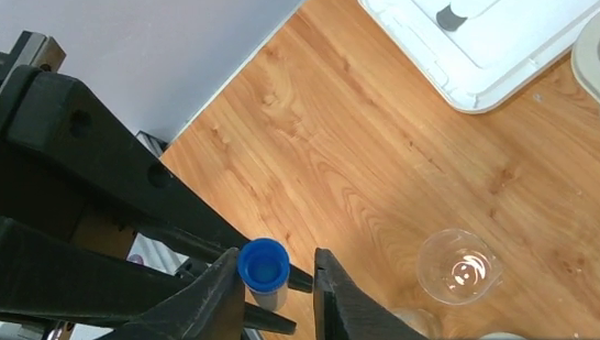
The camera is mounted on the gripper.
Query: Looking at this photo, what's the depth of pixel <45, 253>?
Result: ~11.9 cm
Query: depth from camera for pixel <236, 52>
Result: ~64.7 cm
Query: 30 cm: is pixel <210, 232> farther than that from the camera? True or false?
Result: False
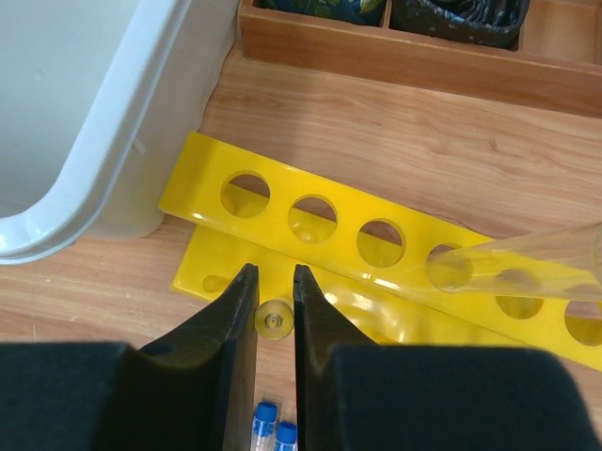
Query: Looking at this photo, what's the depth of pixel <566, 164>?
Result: ~28.5 cm
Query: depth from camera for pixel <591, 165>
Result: ~28.6 cm
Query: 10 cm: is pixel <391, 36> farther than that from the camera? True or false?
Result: True
